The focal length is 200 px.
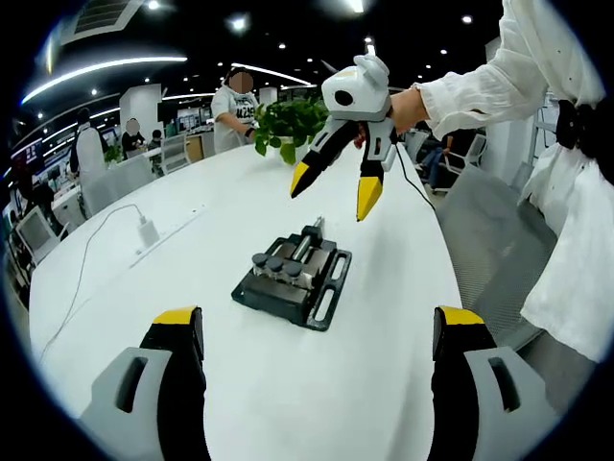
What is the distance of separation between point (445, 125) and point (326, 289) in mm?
299

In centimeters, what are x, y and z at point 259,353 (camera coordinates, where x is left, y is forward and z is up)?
(6.1, 19.2, -14.7)

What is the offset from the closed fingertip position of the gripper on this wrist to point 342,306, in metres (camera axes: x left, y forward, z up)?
(-0.037, 0.141, -0.051)

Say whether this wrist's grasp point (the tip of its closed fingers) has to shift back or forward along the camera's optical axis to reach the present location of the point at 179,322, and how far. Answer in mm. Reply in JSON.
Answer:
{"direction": "back", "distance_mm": 40}

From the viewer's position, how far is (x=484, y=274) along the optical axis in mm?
239

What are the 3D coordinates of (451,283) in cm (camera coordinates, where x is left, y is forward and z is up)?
(-23.5, 27.6, -9.9)

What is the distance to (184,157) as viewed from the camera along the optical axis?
2.632 metres

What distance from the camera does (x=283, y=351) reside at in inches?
7.76

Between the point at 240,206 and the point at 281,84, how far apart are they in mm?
6279

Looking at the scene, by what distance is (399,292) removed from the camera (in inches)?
10.77

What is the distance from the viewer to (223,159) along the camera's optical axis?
43.18 inches

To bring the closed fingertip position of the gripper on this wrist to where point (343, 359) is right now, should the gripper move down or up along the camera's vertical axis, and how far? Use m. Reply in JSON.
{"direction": "down", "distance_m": 0.091}

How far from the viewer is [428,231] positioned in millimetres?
421

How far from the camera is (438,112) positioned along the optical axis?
21.6 centimetres

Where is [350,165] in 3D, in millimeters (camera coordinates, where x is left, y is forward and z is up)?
(-175, 910, 280)

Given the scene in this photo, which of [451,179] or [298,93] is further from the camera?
[298,93]

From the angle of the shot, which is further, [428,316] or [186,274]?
[186,274]

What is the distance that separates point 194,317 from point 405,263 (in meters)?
0.335

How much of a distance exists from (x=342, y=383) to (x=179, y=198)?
0.724 metres

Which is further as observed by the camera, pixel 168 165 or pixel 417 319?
pixel 168 165

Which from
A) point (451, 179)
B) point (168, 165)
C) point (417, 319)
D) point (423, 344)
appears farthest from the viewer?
point (168, 165)

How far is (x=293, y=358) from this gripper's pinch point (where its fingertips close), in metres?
0.119

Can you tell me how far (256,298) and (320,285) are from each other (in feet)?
0.295

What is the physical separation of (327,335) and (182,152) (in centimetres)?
343.2

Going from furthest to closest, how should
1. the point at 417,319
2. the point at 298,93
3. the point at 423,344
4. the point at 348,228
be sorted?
the point at 298,93, the point at 348,228, the point at 417,319, the point at 423,344

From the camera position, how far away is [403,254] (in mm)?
355

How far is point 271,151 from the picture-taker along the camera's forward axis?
121.3 centimetres
